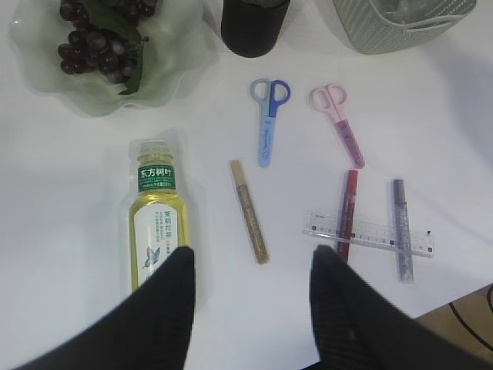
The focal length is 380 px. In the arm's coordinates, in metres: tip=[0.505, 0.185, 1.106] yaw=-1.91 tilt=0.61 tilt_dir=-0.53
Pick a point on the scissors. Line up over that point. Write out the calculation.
Scissors: pixel (269, 105)
Where the gripper would land: (211, 264)
Error right in the image ≈ 0.070 m
Error up in the image ≈ 0.203 m
Image right, in the arm's axes = (cos(yaw), sin(yaw)) = (cos(-1.91), sin(-1.91)) = (-0.333, -0.943)
Image up, in the arm's axes = (-sin(yaw), cos(yaw)) = (0.943, -0.333)
Move = error right × image right + error up × image up = 0.070 × (-0.333, -0.943) + 0.203 × (0.943, -0.333) = (0.168, -0.134) m
New position = tip + move = (0.505, 0.185) + (0.168, -0.134) = (0.673, 0.051) m
Distance to move = √(0.168² + (-0.134)²) = 0.215 m
Already lined up (within 0.02 m)? 0.215 ≥ 0.02, so no
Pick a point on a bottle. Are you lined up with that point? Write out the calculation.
Bottle: pixel (158, 211)
Where the gripper would land: (211, 264)
Error right in the image ≈ -0.059 m
Error up in the image ≈ 0.053 m
Image right, in the arm's axes = (cos(yaw), sin(yaw)) = (cos(-1.91), sin(-1.91)) = (-0.333, -0.943)
Image up, in the arm's axes = (-sin(yaw), cos(yaw)) = (0.943, -0.333)
Move = error right × image right + error up × image up = -0.059 × (-0.333, -0.943) + 0.053 × (0.943, -0.333) = (0.070, 0.038) m
New position = tip + move = (0.505, 0.185) + (0.070, 0.038) = (0.575, 0.223) m
Distance to move = √(0.070² + 0.038²) = 0.080 m
Lined up (within 0.02 m)? 0.080 ≥ 0.02, so no
